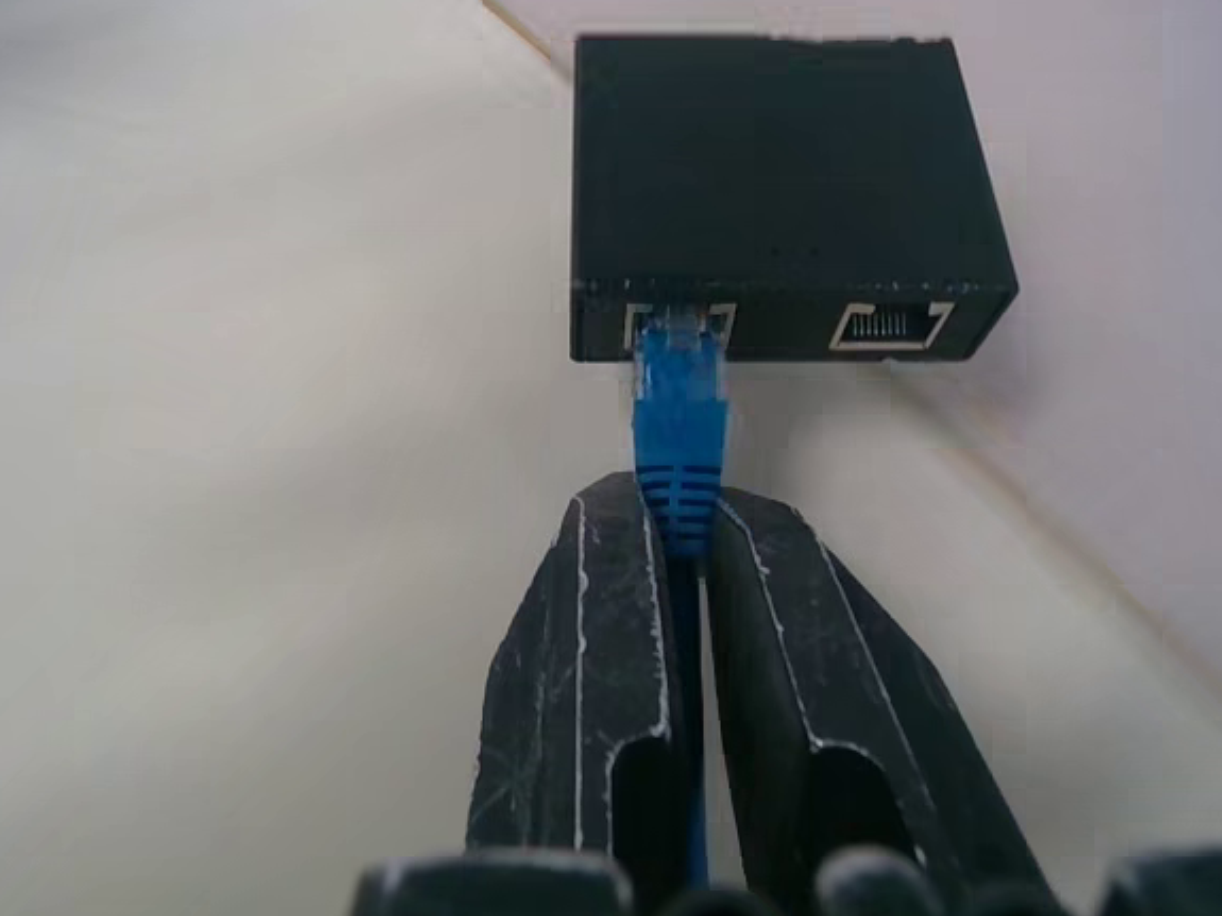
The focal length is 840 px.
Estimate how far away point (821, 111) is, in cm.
11.0
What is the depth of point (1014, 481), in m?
0.132
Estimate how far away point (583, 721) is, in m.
0.059
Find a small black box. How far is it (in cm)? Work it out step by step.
Location: (785, 185)
Edges: (574, 198), (993, 198)
Size in pixels = 993 - 574 = 419 px
Real size ≈ 5.3 cm
Depth = focal length * real size / size in pixels = 840 * 5.3 / 419 = 10.6 cm
